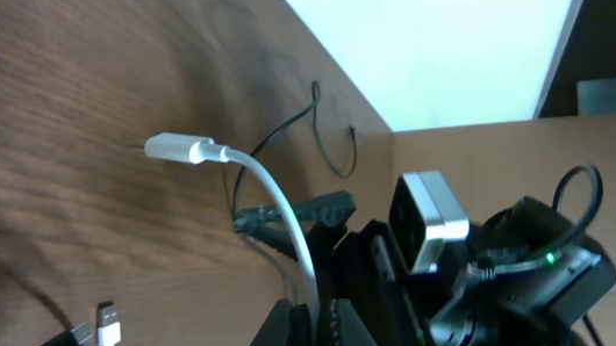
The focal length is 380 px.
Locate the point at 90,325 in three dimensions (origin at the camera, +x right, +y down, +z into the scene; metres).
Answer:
(-0.145, 0.102, 0.248)

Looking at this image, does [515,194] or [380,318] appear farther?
[515,194]

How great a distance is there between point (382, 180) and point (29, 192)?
2.713 feet

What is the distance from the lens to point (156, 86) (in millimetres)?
311

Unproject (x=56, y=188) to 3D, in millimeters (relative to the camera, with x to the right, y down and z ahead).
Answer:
(-155, 10, 234)

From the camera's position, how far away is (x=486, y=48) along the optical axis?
65.2 cm

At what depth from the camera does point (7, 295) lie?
207 mm

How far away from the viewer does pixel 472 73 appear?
0.745 meters

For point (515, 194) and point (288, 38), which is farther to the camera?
point (515, 194)

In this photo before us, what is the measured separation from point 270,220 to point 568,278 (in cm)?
19.0

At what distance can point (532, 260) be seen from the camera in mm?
221

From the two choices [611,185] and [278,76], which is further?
[611,185]

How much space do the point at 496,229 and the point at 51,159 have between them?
0.938 ft

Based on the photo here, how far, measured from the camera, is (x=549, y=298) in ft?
0.772

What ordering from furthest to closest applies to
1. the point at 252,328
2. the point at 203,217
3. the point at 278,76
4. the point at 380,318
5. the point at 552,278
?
the point at 278,76, the point at 252,328, the point at 203,217, the point at 552,278, the point at 380,318

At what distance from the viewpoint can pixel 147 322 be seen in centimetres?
29.1

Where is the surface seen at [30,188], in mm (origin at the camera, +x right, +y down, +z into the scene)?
(-162, 9, 221)

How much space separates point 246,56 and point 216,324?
0.949ft

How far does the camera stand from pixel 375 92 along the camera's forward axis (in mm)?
832

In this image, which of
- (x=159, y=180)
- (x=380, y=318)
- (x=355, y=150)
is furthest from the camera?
(x=355, y=150)

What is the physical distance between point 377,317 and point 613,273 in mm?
149

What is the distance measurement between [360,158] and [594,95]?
2.154ft

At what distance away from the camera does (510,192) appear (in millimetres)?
931
